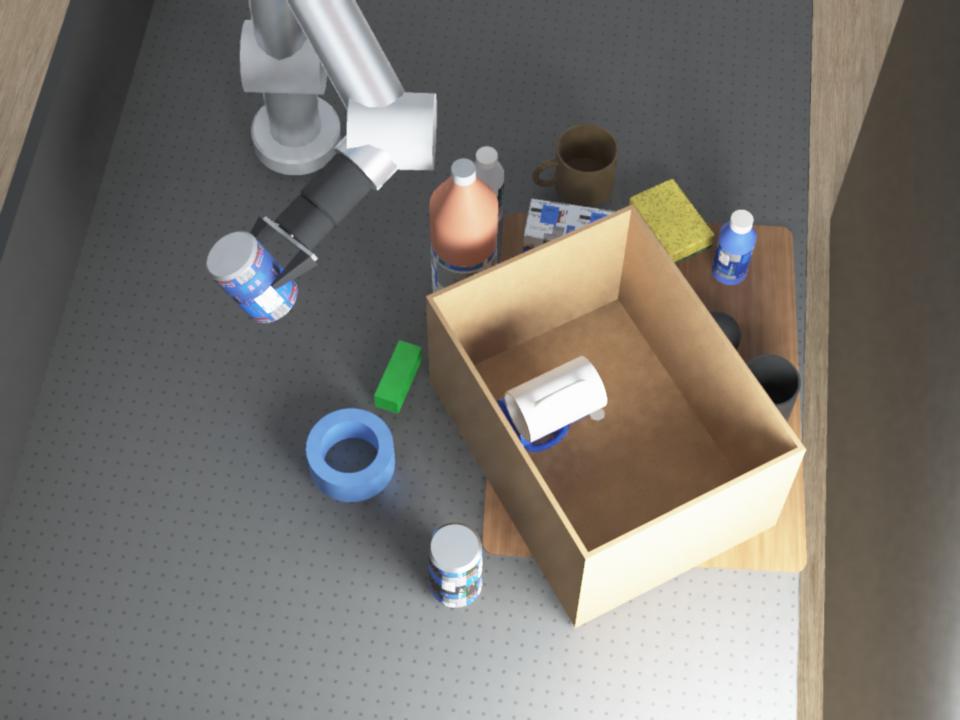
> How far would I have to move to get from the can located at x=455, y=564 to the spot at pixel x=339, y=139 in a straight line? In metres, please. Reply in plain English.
From the can located at x=455, y=564 to the spot at pixel x=339, y=139 it is 0.75 metres.
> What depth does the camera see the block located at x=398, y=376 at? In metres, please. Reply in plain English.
In camera coordinates, the block located at x=398, y=376 has a depth of 2.17 metres.
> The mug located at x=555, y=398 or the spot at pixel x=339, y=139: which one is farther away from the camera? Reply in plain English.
Between the mug located at x=555, y=398 and the spot at pixel x=339, y=139, the greater distance from the camera belongs to the spot at pixel x=339, y=139.
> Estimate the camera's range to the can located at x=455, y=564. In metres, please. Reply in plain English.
The can located at x=455, y=564 lies at roughly 1.94 metres from the camera.
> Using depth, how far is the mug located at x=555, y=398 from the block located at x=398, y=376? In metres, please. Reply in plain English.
The mug located at x=555, y=398 and the block located at x=398, y=376 are 0.29 metres apart.
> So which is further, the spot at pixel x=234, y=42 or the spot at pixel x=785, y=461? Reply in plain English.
Of the two, the spot at pixel x=234, y=42 and the spot at pixel x=785, y=461, the farther is the spot at pixel x=234, y=42.
